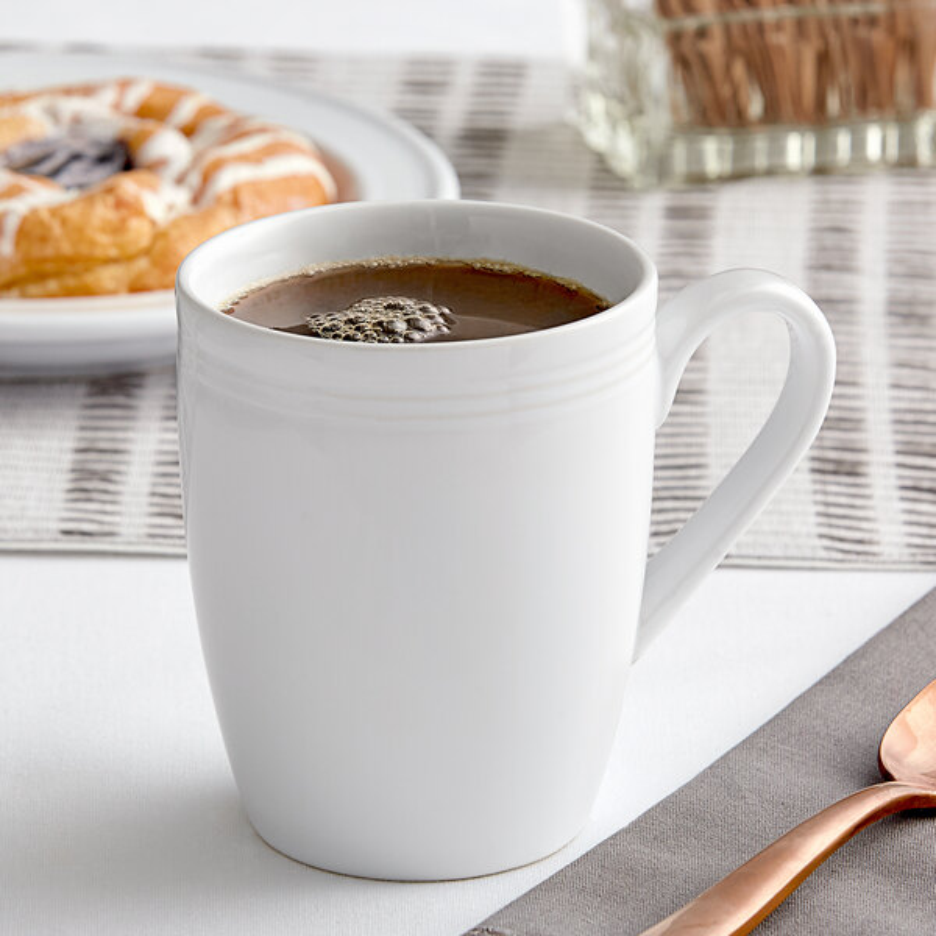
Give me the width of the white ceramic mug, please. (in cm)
9.0 centimeters
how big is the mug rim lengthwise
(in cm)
8.3 centimeters
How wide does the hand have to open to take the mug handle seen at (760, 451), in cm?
2.8 centimeters
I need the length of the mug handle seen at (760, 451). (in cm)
7.4 centimeters
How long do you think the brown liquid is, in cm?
7.0 centimeters
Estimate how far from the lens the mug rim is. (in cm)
38.2 centimeters
